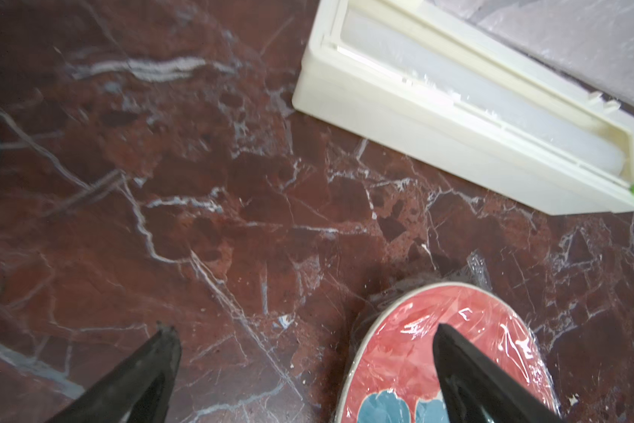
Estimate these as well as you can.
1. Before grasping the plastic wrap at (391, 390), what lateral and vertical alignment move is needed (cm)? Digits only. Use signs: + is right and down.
+7.1, +14.1
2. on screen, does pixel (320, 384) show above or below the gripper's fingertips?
below
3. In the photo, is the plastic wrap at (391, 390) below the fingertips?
yes
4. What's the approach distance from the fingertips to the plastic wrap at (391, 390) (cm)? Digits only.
5.6
